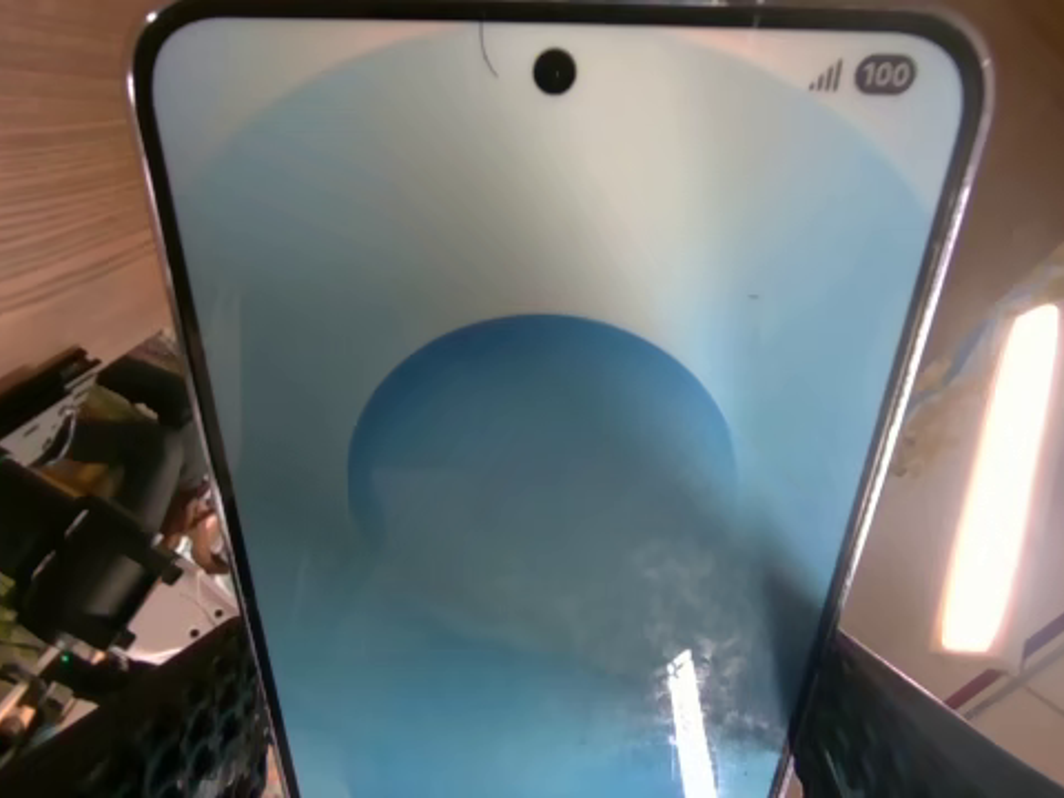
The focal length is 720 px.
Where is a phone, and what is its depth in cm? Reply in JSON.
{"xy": [557, 229], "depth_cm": 6.7}
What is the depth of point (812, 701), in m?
0.087
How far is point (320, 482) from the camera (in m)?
0.078
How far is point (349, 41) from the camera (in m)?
0.060
